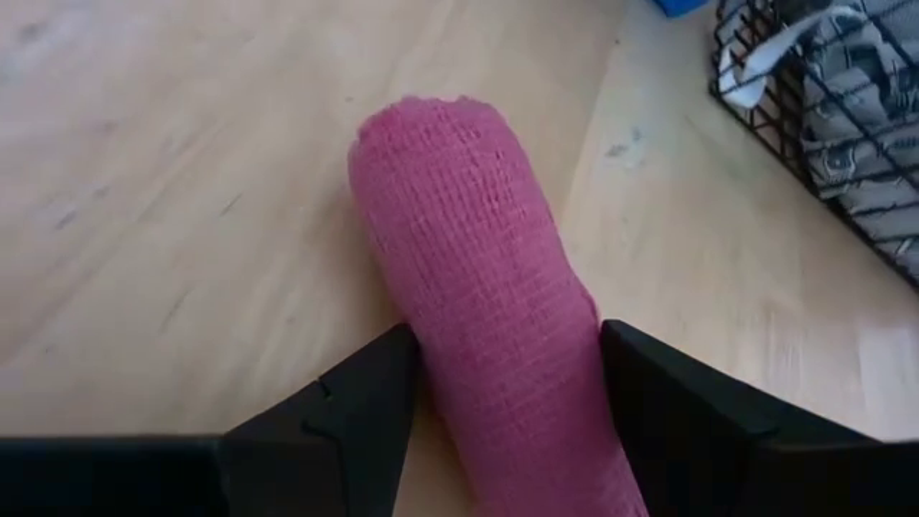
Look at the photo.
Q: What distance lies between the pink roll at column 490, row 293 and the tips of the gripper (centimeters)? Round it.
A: 2
